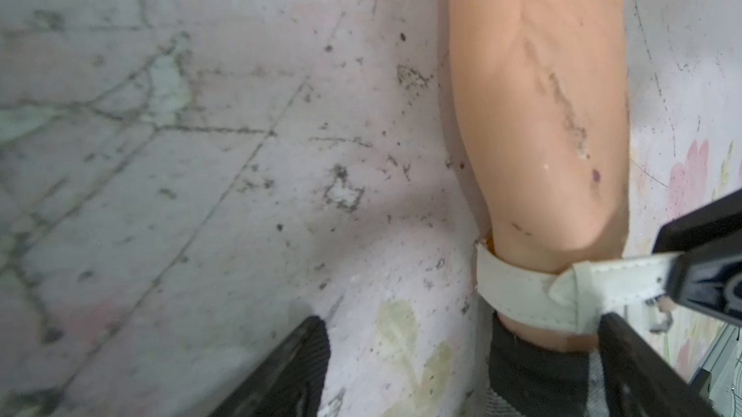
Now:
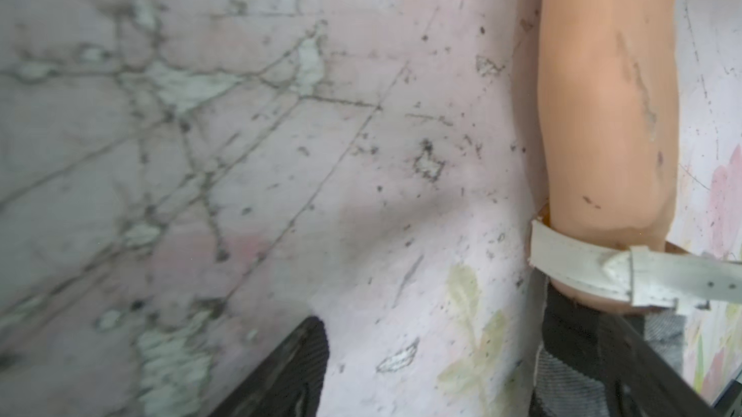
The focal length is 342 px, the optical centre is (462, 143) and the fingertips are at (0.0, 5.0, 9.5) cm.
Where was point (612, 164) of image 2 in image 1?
[538, 187]
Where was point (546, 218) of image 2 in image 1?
[490, 241]
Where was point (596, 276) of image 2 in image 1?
[539, 304]
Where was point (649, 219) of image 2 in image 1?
[589, 240]
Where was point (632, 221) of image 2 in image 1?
[570, 244]
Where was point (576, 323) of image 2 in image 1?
[518, 360]
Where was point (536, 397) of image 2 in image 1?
out of view
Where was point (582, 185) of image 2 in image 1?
[509, 211]
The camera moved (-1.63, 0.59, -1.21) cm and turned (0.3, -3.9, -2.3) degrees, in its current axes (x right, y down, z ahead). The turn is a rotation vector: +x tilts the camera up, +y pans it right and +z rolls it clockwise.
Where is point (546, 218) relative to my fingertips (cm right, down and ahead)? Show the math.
Same point in image 1: (490, 241)
Lens distortion: small
With the camera's turn undone = (490, 241) rotated by (-0.3, 3.9, 2.3) degrees = (510, 245)
Shift in x = 510 - 546 = -36 px
Pixels from centre = 510 - 462 = 48 px
Depth = (focal length × move right - pixels from centre × move ahead) / shift = (342 × (-1.63) - 48 × (-1.21)) / (-36) = (-557.46 - (-58.08)) / (-36) = -499.38 / (-36) = 13.9 cm
Right of the camera = (x - centre x) × depth / focal length = (546 - 462) × 13.9 / 342 = 3.4 cm
Down from the camera = (y - centre y) × depth / focal length = (218 - 143) × 13.9 / 342 = 3.0 cm
From the fingertips = (right, down, depth) - fingertips = (3.4, 3.0, 13.9) - (0.0, 5.0, 9.5) = (3.4, -2.0, 4.4) cm
Between the fingers? no
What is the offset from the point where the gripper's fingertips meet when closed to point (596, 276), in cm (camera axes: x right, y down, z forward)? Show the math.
Same point in image 1: (539, 304)
Lens distortion: small
With the camera's turn undone = (539, 304) rotated by (-0.3, 3.9, 2.3) degrees = (557, 313)
Shift in x = 557 - 596 = -39 px
Pixels from centre = 557 - 462 = 95 px
Depth = (focal length × move right - pixels from centre × move ahead) / shift = (342 × (-1.63) - 95 × (-1.21)) / (-39) = (-557.46 - (-114.95)) / (-39) = -442.51 / (-39) = 11.3 cm
Right of the camera ≈ 4.4 cm
Down from the camera ≈ 4.2 cm
From the fingertips = (right, down, depth) - fingertips = (4.4, 4.2, 11.3) - (0.0, 5.0, 9.5) = (4.4, -0.8, 1.8) cm
Between the fingers? no
